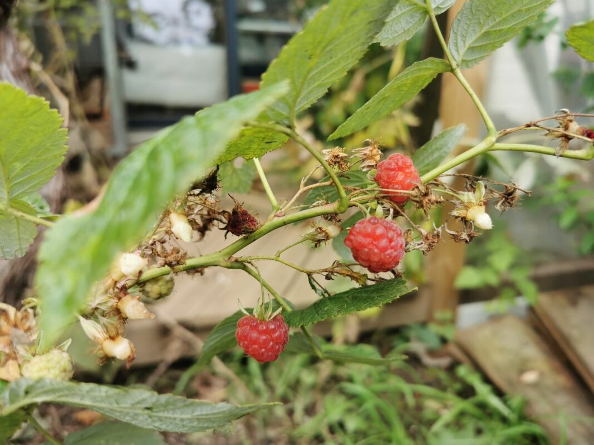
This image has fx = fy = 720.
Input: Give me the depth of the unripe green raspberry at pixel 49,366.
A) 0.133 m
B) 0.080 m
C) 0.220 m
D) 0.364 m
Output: C
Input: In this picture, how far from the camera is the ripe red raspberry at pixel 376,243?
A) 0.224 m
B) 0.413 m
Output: A
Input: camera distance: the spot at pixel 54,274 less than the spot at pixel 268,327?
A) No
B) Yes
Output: B
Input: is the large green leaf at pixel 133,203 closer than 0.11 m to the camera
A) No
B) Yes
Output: A
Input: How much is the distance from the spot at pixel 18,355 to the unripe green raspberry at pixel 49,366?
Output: 0.013 m
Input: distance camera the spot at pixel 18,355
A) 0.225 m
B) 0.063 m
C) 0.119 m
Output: A
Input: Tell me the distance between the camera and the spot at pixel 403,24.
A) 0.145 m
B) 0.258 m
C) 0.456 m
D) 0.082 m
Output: B
